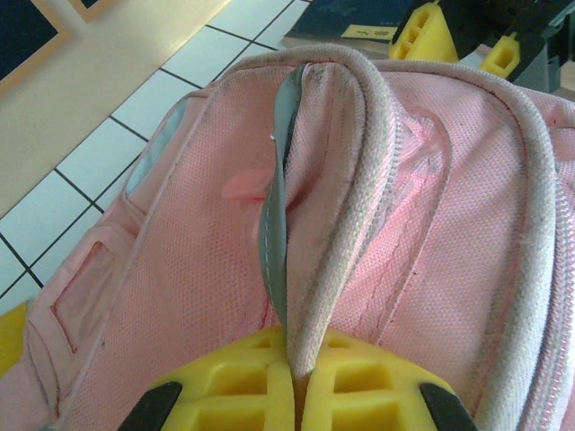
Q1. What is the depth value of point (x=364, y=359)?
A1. Somewhere near 7.2 cm.

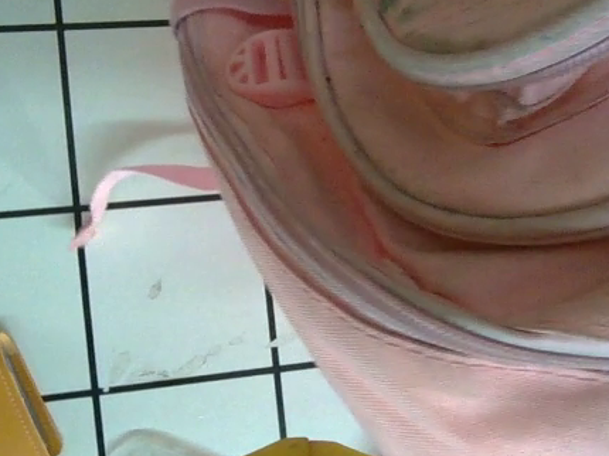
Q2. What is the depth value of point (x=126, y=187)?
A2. Somewhere near 30.7 cm.

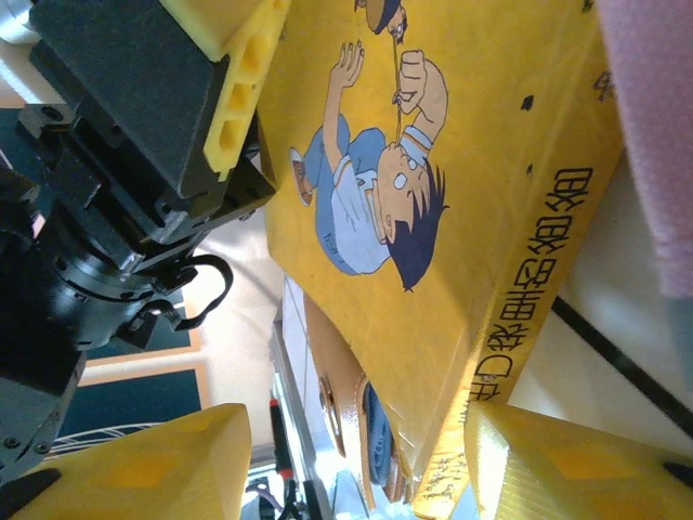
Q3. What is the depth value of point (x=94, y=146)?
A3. Somewhere near 12.8 cm.

